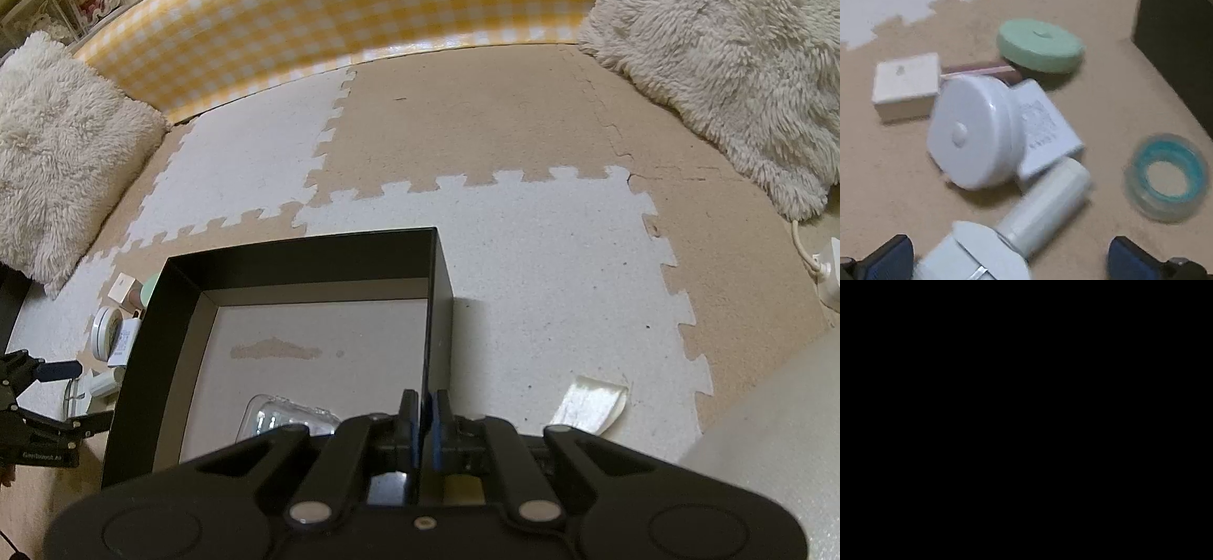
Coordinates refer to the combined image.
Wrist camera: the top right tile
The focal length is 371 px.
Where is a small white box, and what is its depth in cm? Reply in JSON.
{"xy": [906, 85], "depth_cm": 19.9}
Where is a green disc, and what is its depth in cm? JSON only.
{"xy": [1040, 44], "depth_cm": 19.8}
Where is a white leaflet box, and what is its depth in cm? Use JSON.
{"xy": [1045, 129], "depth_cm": 17.6}
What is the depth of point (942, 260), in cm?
15.1
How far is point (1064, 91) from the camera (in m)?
0.213
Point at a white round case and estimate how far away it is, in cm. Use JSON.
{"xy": [971, 136], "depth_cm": 16.2}
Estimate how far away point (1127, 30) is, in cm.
23.6
